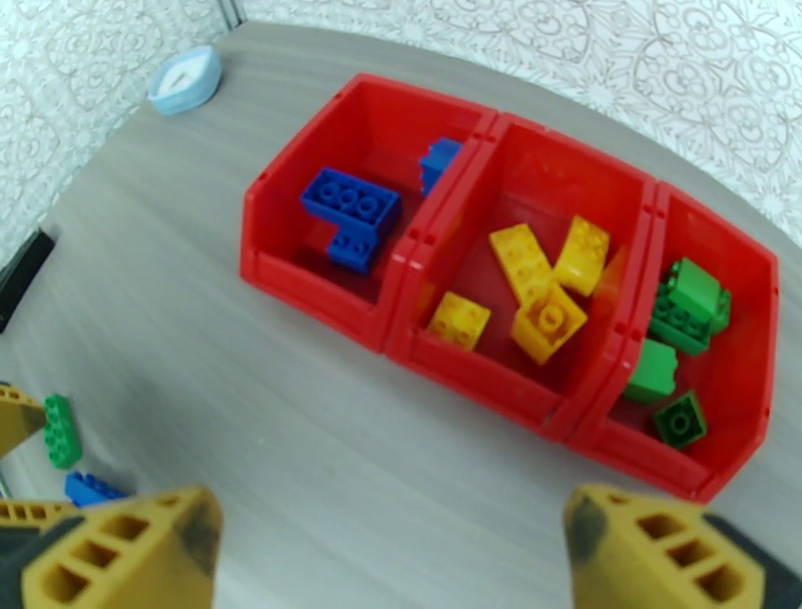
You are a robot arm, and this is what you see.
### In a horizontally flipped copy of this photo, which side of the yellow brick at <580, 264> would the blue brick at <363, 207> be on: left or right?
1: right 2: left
1

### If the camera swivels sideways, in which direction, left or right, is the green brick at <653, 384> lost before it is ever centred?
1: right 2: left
2

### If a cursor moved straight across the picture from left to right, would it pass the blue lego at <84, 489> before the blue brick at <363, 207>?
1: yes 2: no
1

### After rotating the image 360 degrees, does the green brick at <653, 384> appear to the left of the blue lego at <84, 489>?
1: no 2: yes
1

